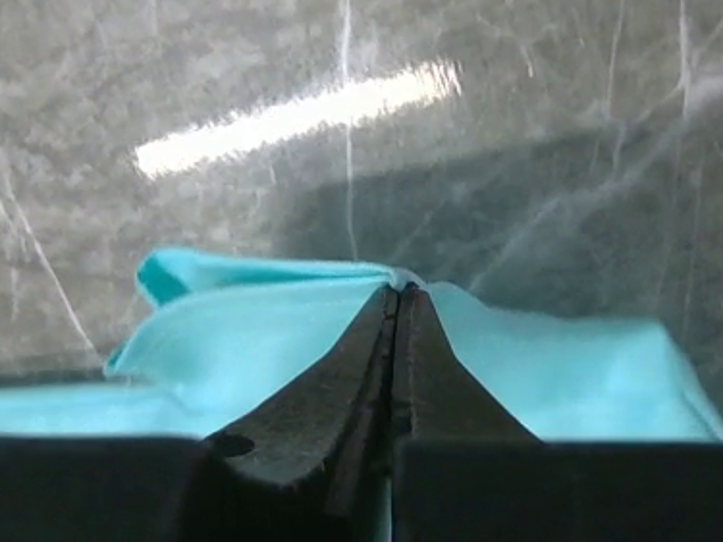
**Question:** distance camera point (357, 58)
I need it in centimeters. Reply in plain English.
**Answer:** The camera is separated from point (357, 58) by 26.8 centimeters.

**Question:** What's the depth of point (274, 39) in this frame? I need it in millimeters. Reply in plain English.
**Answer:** Point (274, 39) is at a depth of 277 millimeters.

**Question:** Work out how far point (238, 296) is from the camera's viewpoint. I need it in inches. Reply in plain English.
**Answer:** Along the camera's viewing axis, point (238, 296) is 11.9 inches out.

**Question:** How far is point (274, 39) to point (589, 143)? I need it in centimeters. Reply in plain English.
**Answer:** The segment joining point (274, 39) and point (589, 143) has a length of 12.0 centimeters.

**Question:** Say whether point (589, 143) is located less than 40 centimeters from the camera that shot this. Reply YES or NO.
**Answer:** YES

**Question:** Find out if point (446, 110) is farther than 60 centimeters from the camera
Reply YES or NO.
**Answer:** NO

